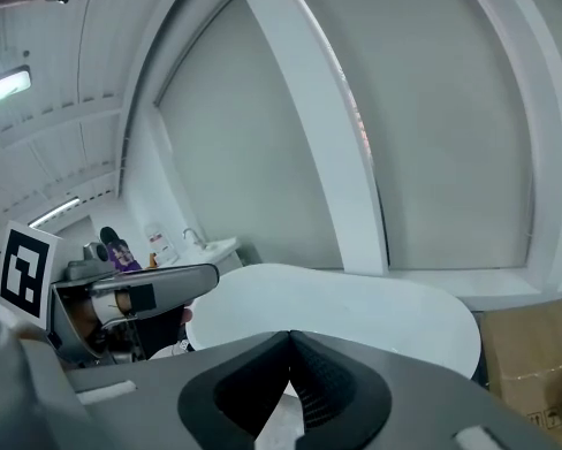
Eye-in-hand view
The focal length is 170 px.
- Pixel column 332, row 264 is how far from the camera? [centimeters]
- 113.4 centimeters
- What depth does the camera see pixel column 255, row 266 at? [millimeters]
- 1183 millimeters
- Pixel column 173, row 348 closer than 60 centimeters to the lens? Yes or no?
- no
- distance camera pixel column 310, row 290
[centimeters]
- 101.0 centimeters
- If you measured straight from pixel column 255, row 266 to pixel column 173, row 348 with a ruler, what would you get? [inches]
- 54.4 inches
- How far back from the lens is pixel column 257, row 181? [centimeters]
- 124.0 centimeters
